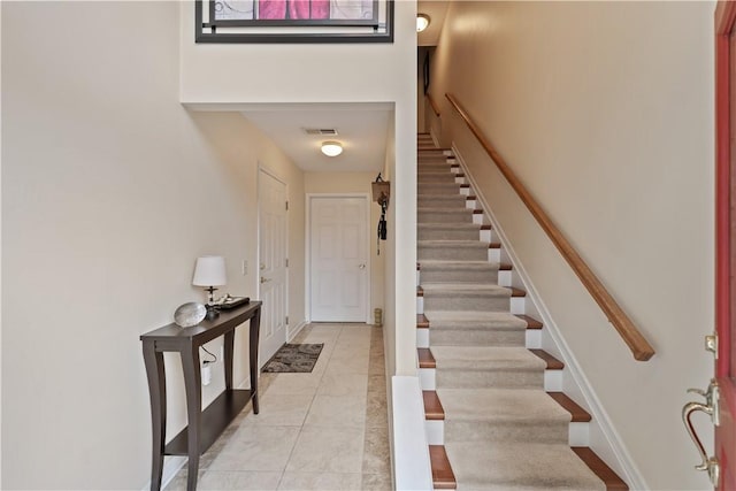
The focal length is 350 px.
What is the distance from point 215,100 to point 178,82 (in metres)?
0.22

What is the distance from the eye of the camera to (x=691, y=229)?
120 cm

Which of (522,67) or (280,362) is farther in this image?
(280,362)

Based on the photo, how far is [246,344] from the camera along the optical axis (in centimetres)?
314

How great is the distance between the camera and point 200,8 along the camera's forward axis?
2.05 metres

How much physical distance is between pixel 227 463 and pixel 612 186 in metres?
2.55

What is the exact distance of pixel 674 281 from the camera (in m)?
1.27

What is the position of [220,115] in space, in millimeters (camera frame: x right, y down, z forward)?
(-1054, -927, 2508)

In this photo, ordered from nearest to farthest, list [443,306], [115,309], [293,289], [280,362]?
[115,309], [443,306], [280,362], [293,289]

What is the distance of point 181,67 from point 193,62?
8 cm

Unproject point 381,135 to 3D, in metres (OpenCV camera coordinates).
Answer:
(0.12, -1.04, 3.30)

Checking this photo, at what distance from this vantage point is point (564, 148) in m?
2.06

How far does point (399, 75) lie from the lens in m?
2.01

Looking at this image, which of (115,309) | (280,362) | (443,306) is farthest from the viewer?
(280,362)

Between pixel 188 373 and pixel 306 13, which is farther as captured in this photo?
pixel 306 13

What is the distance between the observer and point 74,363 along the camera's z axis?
1.37 m

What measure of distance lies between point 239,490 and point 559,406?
1757 millimetres

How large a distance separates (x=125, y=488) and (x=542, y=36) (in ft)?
11.3

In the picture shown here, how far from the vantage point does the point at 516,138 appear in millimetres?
2754

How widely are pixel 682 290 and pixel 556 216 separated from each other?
3.23 feet

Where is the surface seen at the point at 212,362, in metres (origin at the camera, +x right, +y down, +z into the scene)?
(-1.11, 0.83, 2.50)

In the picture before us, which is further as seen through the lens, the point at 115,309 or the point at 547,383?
the point at 547,383

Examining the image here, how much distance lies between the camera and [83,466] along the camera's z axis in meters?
1.40
